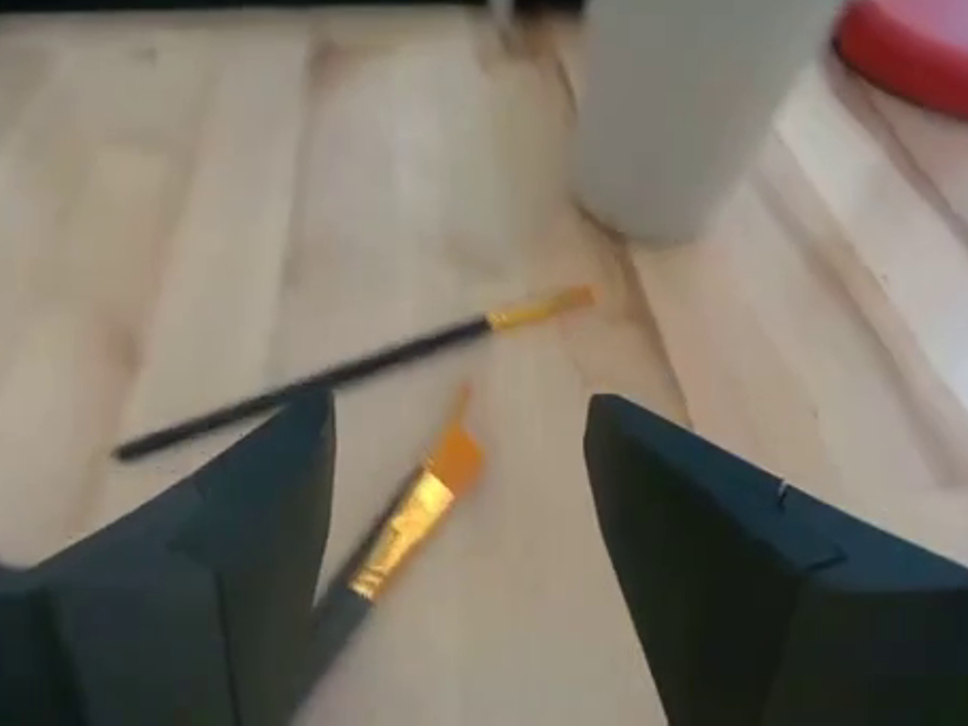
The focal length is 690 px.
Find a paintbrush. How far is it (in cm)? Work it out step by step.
Location: (443, 480)
Endpoints: (307, 677), (470, 432)
Size in the image = √((470 - 307)² + (677 - 432)²) = 294 px
Actual size ≈ 8.4 cm
Distance from the camera = focal length · actual size / size in the image = 690 · 8.4 / 294 = 19.7 cm
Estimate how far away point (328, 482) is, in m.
0.100
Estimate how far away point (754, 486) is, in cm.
7.4
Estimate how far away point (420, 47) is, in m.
0.382
